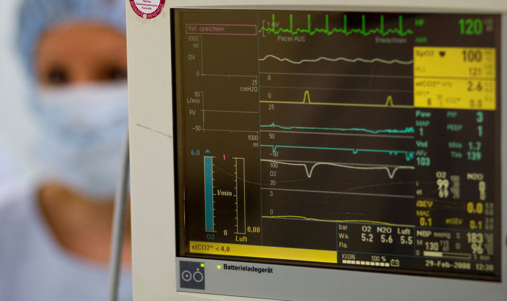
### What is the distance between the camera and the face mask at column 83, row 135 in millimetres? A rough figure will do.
1038

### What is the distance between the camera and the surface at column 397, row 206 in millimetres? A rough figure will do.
490

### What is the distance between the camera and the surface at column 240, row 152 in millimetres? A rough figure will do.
510

